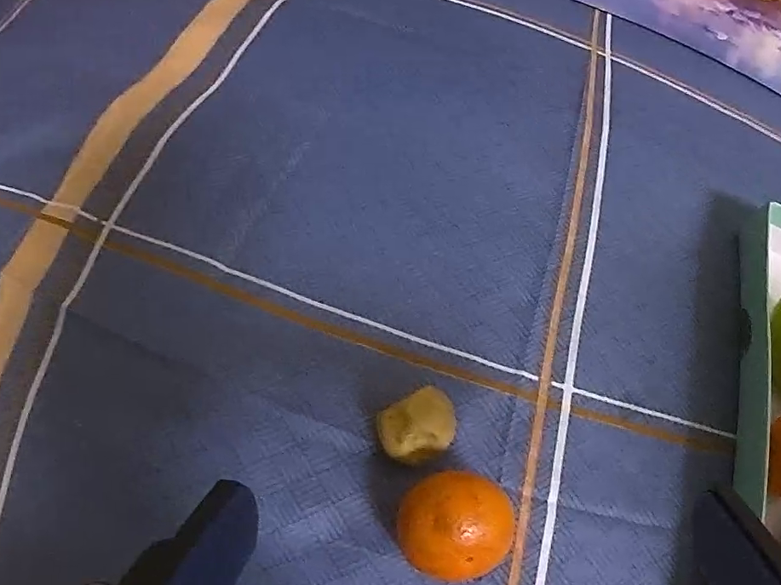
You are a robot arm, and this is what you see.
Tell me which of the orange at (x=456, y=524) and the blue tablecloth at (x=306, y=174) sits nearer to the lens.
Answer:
the orange
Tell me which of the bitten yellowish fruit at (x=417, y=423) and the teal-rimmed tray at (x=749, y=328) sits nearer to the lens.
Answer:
the bitten yellowish fruit
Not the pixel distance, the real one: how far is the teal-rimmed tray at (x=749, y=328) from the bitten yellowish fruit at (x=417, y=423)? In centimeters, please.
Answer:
approximately 15.6 cm
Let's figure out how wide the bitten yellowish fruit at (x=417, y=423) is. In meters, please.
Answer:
approximately 0.026 m
